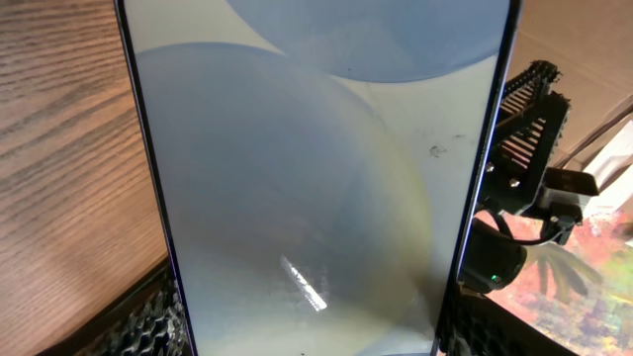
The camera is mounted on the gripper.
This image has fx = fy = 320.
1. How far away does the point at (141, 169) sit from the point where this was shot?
Approximately 20 centimeters.
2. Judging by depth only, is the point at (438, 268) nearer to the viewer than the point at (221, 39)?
No.
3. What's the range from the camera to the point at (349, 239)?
Approximately 8 centimeters.
